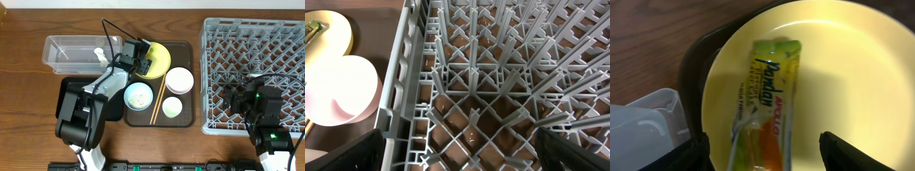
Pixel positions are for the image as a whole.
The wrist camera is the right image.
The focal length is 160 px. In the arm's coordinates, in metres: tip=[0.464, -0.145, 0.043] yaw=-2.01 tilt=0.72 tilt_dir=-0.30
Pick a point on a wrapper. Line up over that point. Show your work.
Wrapper: pixel (769, 109)
Where the gripper would land: (765, 137)
Gap right in the picture: about 0.003 m
Gap up in the picture: about 0.021 m
Picture right, in the arm's axes = (cos(yaw), sin(yaw)) = (cos(-2.01), sin(-2.01)) = (-0.425, -0.905)
Picture up, in the arm's axes = (-sin(yaw), cos(yaw)) = (0.905, -0.425)
Move = gap right * picture right + gap up * picture up = 0.003 * (-0.425, -0.905) + 0.021 * (0.905, -0.425) = (0.018, -0.012) m
Goal = tip + move = (0.464, -0.145) + (0.018, -0.012) = (0.482, -0.157) m
Length of the move = sqrt(0.018^2 + (-0.012)^2) = 0.022 m
Lined up to begin with (within 0.02 m)? 0.022 >= 0.02, so no
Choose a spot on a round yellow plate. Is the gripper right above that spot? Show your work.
Round yellow plate: pixel (848, 70)
Where the gripper would land: (765, 137)
Gap right in the picture: about 0.073 m
Gap up in the picture: about 0.057 m
Picture right, in the arm's axes = (cos(yaw), sin(yaw)) = (cos(-2.01), sin(-2.01)) = (-0.425, -0.905)
Picture up, in the arm's axes = (-sin(yaw), cos(yaw)) = (0.905, -0.425)
Move = gap right * picture right + gap up * picture up = 0.073 * (-0.425, -0.905) + 0.057 * (0.905, -0.425) = (0.021, -0.090) m
Goal = tip + move = (0.464, -0.145) + (0.021, -0.090) = (0.485, -0.235) m
Length of the move = sqrt(0.021^2 + (-0.090)^2) = 0.092 m
Lined up (within 0.02 m)? 0.092 >= 0.02, so no
